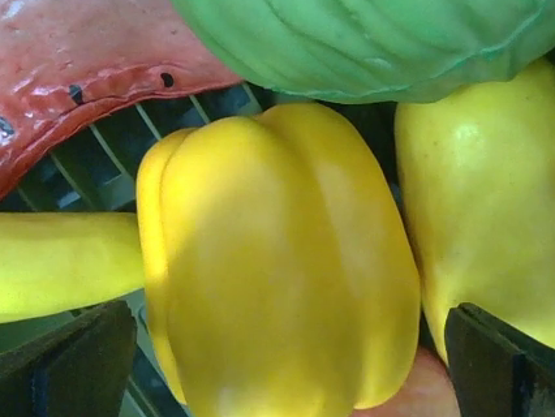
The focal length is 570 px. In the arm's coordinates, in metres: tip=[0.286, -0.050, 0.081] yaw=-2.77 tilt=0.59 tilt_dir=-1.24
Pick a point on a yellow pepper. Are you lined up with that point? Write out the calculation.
Yellow pepper: at (285, 304)
Spot straight below the gripper: (288, 314)
Gap right in the picture ≈ 0.000 m
Gap up in the picture ≈ 0.012 m
Picture right, in the arm's axes = (cos(yaw), sin(yaw)) = (cos(-2.77), sin(-2.77)) = (-0.932, -0.363)
Picture up, in the arm's axes = (-sin(yaw), cos(yaw)) = (0.363, -0.932)
Move = gap right × picture right + gap up × picture up = 0.000 × (-0.932, -0.363) + 0.012 × (0.363, -0.932) = (0.004, -0.011) m
Target = tip + move = (0.286, -0.050) + (0.004, -0.011) = (0.290, -0.061) m
Distance to move = √(0.004² + (-0.011)²) = 0.012 m
Lined up (within 0.02 m)? 0.012 < 0.02, so yes
